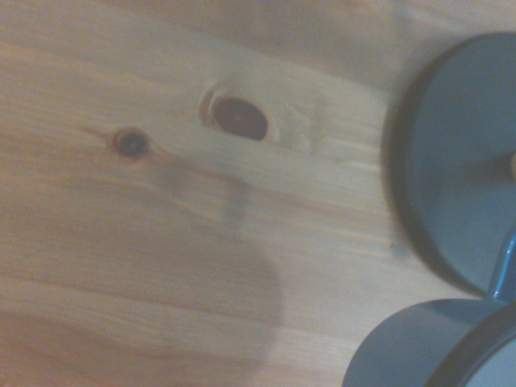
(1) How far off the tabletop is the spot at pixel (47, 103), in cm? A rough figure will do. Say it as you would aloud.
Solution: Zero centimetres.
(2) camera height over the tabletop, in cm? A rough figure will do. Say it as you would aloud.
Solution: Twenty-six centimetres.
